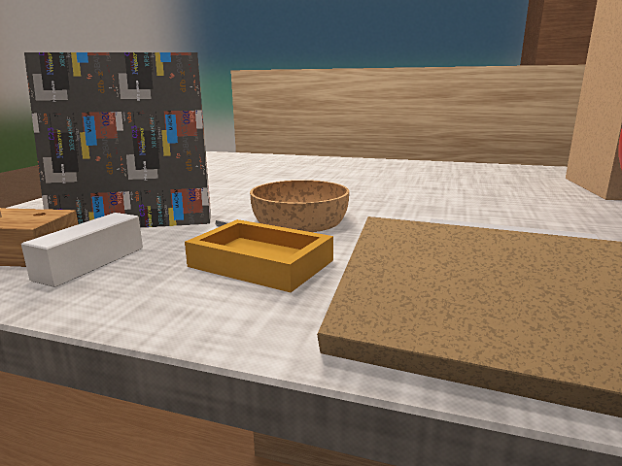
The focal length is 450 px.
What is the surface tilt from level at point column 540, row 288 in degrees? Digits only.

18

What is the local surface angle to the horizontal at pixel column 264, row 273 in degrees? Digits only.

90

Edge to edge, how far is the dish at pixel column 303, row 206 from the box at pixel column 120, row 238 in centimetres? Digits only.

8.9

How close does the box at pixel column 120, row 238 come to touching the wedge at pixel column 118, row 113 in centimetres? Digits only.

3.9

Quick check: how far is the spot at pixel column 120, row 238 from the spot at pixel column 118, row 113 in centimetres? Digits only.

11.5

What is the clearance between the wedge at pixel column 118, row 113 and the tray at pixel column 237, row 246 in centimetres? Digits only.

5.5

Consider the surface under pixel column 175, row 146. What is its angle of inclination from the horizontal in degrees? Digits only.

79

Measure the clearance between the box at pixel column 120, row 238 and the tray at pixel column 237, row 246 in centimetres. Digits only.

5.1

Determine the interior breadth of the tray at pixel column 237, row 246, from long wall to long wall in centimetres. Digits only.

4.1

